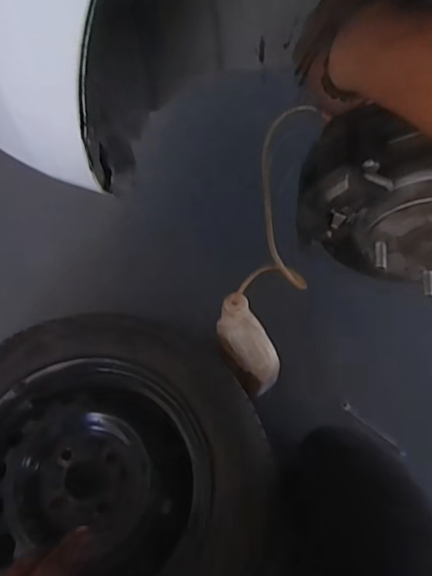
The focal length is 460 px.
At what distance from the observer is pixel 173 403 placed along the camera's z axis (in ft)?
2.491

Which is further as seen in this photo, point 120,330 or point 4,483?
point 120,330

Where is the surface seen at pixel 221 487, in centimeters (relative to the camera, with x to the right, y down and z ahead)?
(0.6, 29.9, 69.6)

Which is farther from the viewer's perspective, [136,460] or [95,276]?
[95,276]

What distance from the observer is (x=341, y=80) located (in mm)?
353

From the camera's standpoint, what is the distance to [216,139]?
35.44 inches

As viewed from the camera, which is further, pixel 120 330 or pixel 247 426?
pixel 120 330

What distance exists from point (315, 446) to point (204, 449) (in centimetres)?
21.1

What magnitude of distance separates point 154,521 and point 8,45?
0.659 meters

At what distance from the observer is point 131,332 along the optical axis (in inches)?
33.28

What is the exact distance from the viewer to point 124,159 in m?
0.492

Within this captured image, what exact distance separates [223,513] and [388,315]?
0.532 m

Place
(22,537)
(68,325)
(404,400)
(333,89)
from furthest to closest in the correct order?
(404,400), (68,325), (22,537), (333,89)

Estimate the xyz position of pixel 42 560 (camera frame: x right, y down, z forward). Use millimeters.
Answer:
(-123, 192, 316)

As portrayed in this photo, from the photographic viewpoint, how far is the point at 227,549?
2.175 ft

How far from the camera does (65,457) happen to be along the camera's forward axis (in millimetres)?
714

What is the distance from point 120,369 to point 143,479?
0.173 meters

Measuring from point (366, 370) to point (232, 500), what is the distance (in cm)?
42.1

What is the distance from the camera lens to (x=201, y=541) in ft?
2.186

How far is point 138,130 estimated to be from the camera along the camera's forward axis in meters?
0.565

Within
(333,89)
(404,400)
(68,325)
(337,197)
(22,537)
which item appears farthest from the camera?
(404,400)

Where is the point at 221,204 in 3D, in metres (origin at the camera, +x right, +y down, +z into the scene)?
(0.008, -0.167, 0.932)

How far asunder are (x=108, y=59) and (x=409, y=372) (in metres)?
0.806
